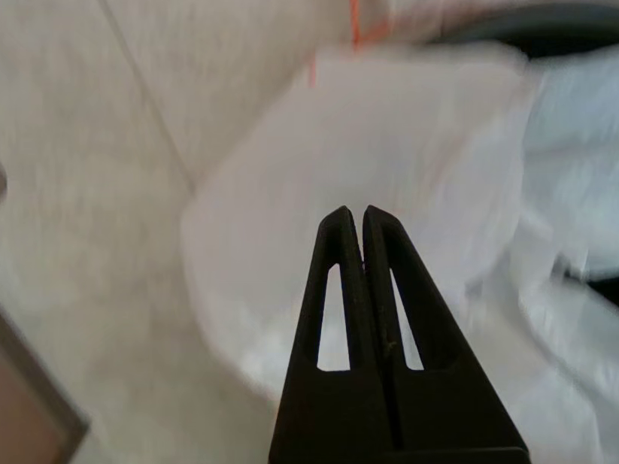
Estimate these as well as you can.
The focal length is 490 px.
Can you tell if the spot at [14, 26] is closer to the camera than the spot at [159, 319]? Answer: yes
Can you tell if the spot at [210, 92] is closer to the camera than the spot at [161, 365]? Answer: yes
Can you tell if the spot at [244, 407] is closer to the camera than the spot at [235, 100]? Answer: no
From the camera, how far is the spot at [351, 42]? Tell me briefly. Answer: 49.1 centimeters or so.
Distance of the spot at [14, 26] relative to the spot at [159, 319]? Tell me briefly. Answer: approx 35.8 centimeters
